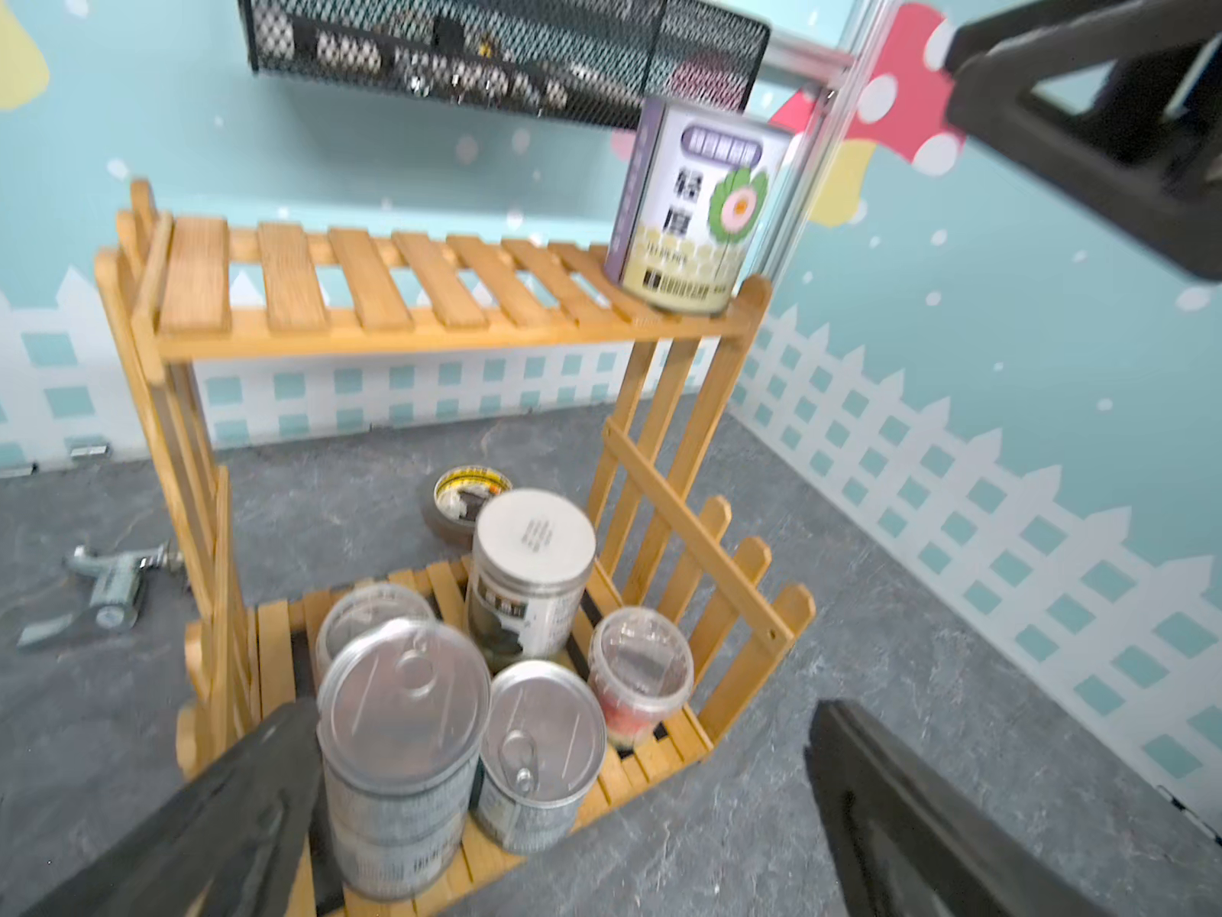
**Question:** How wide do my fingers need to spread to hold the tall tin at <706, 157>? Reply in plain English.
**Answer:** About 6.7 centimetres across.

